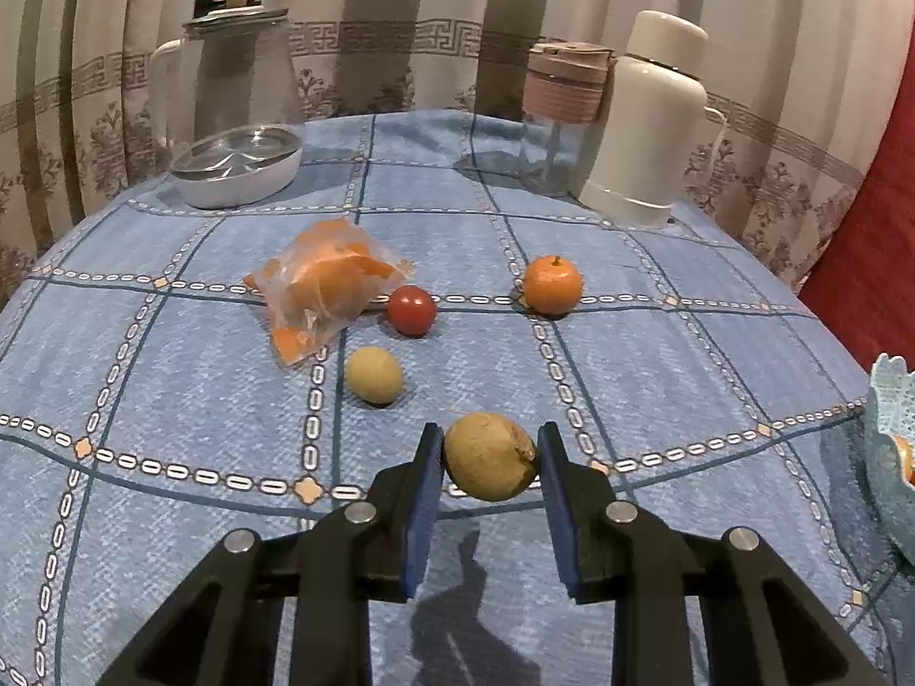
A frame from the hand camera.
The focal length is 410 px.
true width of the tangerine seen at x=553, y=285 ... 4.0 centimeters
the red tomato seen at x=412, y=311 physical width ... 2.8 centimeters
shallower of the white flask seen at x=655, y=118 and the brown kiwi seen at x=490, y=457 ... The brown kiwi
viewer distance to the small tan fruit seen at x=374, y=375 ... 18.0 centimeters
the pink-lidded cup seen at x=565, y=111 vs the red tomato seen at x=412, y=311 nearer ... The red tomato
